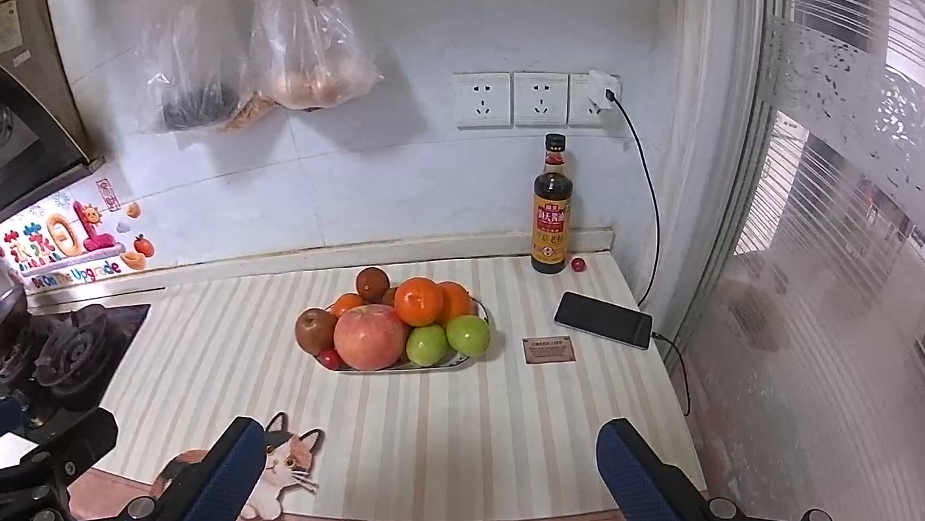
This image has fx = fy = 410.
<question>If the phone and the brown fruit seen at column 316, row 330 got mixed up and traded places, where would the phone sit relative to the brown fruit seen at column 316, row 330 afterward, left or right?</question>
<answer>Left.</answer>
<question>Would it be wrong to deny that the brown fruit seen at column 316, row 330 is to the right of the dark sauce bottle seen at column 551, row 211, from the camera's perspective?</question>
<answer>No.</answer>
<question>Reading the photo left to right like a line of English text, do you come to the phone before or after the photo's centre?</question>
<answer>After.</answer>
<question>Using top-left origin pixel coordinates, which of the dark sauce bottle seen at column 551, row 211 or the brown fruit seen at column 316, row 330 has the minimum vertical coordinate?</question>
<answer>The dark sauce bottle.</answer>
